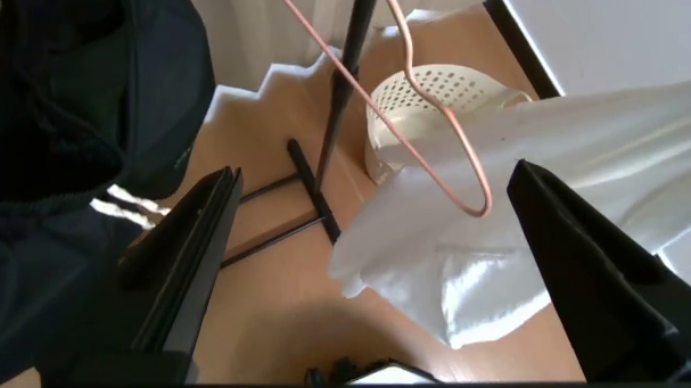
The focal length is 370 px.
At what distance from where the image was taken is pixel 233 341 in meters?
1.162

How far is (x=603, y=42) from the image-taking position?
1.157 m

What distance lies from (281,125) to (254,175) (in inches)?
8.18

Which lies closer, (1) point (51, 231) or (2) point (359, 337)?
(1) point (51, 231)

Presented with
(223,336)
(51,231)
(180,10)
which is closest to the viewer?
(51,231)

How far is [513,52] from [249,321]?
143.2 centimetres

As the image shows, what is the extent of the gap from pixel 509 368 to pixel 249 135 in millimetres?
1182

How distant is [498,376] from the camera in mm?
1203

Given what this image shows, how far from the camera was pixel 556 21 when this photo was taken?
4.177 ft

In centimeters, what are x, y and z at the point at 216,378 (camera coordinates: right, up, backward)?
(-38.3, -54.9, -110.4)

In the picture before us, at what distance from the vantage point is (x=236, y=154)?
4.266 feet

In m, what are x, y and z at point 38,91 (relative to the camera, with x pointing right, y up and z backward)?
(-0.232, 0.077, -0.279)

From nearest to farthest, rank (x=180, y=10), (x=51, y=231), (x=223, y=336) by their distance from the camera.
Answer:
1. (x=51, y=231)
2. (x=180, y=10)
3. (x=223, y=336)

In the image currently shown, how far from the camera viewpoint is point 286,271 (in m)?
1.232

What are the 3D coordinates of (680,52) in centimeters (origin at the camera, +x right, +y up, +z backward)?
(90.4, 38.2, -98.9)

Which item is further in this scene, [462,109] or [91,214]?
[462,109]

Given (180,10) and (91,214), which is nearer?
(91,214)

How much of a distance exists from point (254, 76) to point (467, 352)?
3.696ft

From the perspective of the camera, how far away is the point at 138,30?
14.04 inches

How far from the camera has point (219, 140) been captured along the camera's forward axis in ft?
4.277

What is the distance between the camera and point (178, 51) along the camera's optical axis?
414 millimetres

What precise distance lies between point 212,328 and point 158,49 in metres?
0.981

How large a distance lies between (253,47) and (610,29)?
108.0 centimetres
